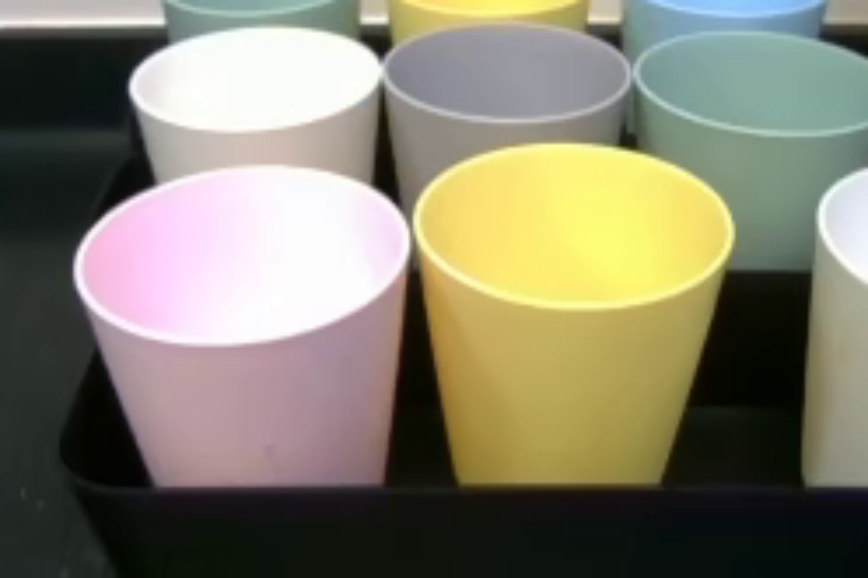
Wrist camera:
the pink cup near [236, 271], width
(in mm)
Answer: 66mm.
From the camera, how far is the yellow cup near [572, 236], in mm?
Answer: 295mm.
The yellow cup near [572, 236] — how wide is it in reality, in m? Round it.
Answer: 0.06m.
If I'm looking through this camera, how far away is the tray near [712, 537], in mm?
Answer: 266mm.
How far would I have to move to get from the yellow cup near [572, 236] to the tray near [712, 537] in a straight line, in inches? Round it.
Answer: 3in.
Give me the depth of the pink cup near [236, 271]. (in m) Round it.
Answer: 0.29m.
